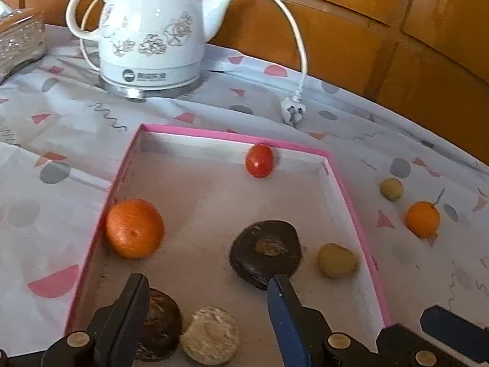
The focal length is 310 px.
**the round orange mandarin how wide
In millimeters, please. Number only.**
39

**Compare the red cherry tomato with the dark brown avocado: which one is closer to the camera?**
dark brown avocado

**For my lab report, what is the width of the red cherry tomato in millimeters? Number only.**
28

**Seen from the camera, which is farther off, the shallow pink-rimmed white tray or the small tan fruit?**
shallow pink-rimmed white tray

